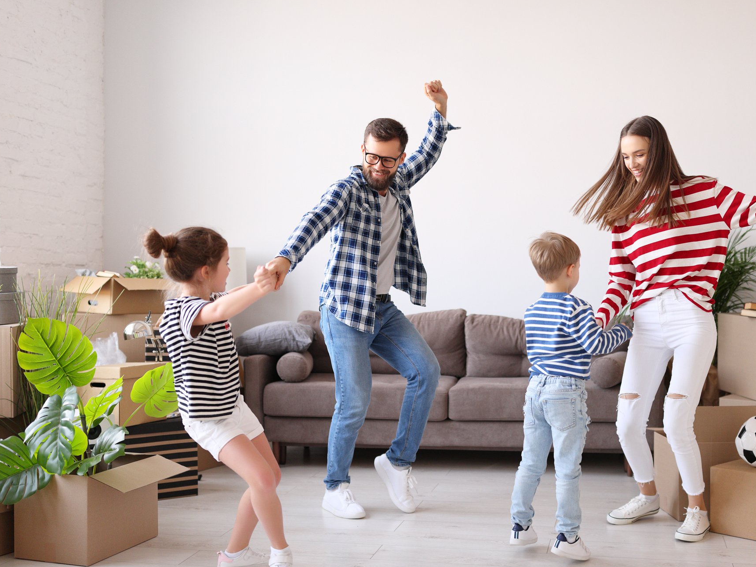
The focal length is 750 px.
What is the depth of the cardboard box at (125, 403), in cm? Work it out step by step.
Edges: (78, 391), (170, 364)
True size ≈ 40.5 cm
Size in the image = √((170 - 78)² + (391 - 364)²) = 96 px
Distance from the camera = focal length × true size / size in the image = 750 × 40.5 / 96 = 316.4 cm
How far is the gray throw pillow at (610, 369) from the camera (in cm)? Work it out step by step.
Edges: (609, 353), (609, 387)
True size ≈ 16.2 cm
Size in the image = 387 - 353 = 34 px
Distance from the camera = focal length × true size / size in the image = 750 × 16.2 / 34 = 357.4 cm
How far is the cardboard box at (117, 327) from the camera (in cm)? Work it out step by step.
Edges: (77, 314), (147, 314)
True size ≈ 35.9 cm
Size in the image = 147 - 77 = 70 px
Distance from the camera = focal length × true size / size in the image = 750 × 35.9 / 70 = 384.6 cm
